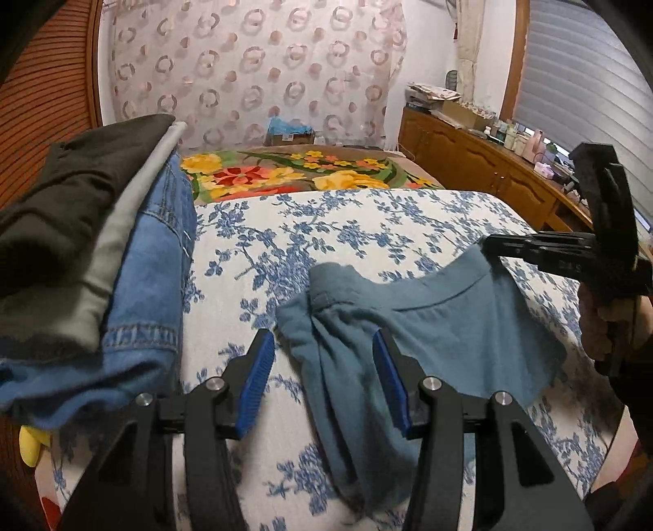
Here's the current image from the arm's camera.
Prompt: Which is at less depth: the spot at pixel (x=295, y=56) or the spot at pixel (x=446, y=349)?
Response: The spot at pixel (x=446, y=349).

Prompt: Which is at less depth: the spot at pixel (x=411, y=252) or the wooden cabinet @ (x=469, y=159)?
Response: The spot at pixel (x=411, y=252).

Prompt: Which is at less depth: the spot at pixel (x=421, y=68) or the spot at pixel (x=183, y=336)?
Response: The spot at pixel (x=183, y=336).

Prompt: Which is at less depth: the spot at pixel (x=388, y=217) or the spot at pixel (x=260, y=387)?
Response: The spot at pixel (x=260, y=387).

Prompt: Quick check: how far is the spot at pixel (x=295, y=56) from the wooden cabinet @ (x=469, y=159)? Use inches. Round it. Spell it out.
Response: Fifty-five inches.

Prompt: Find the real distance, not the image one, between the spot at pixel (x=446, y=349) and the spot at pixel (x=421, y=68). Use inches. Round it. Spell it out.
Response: Ninety-two inches.

